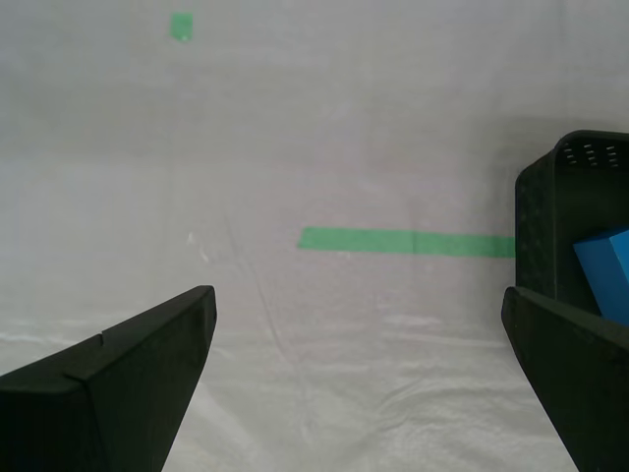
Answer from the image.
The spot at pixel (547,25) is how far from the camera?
Approximately 35.3 cm.
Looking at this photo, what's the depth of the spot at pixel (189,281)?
Approximately 30.9 cm.
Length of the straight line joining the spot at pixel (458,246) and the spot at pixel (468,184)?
Approximately 5.5 cm.
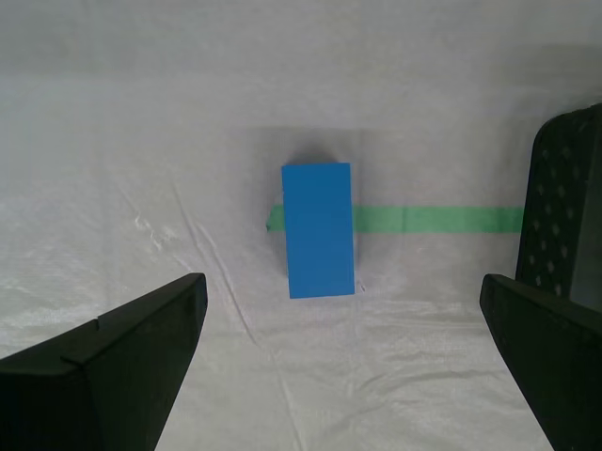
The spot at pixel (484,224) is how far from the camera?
Approximately 26.5 cm.
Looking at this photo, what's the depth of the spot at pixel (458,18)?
Approximately 23.9 cm.
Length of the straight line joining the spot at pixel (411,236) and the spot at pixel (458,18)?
Approximately 14.7 cm.
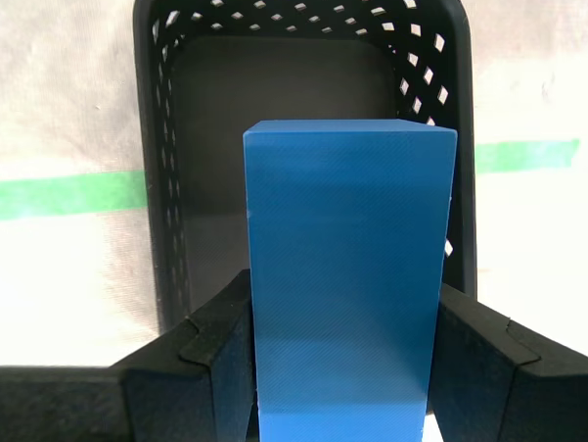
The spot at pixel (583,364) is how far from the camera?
Approximately 5.8 cm.
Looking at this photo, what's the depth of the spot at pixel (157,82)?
Approximately 15.2 cm.
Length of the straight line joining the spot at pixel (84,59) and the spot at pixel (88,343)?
Approximately 13.9 cm.
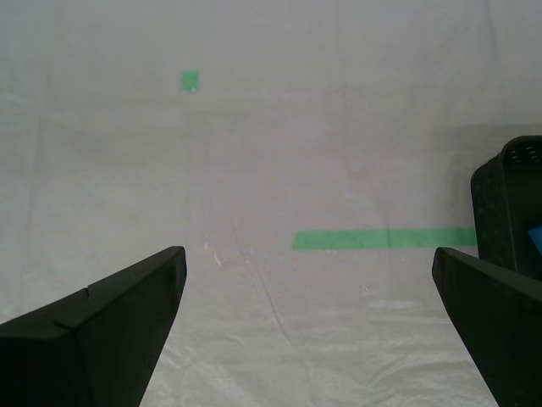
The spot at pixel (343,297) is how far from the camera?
Approximately 32.2 cm.
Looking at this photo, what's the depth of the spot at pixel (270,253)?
Approximately 33.3 cm.
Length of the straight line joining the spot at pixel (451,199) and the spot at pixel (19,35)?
Approximately 53.0 cm.
